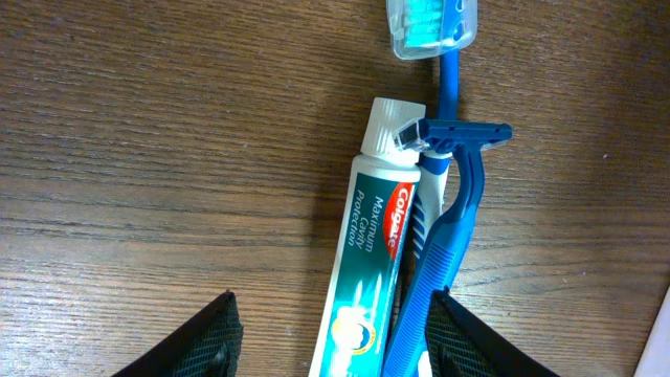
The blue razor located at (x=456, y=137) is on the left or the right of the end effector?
Right.
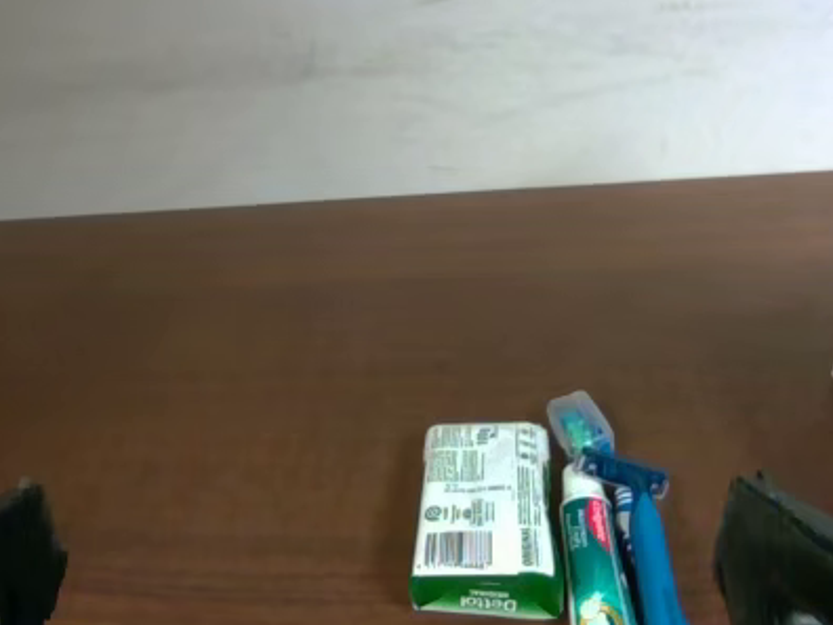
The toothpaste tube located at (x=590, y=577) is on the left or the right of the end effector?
Right.
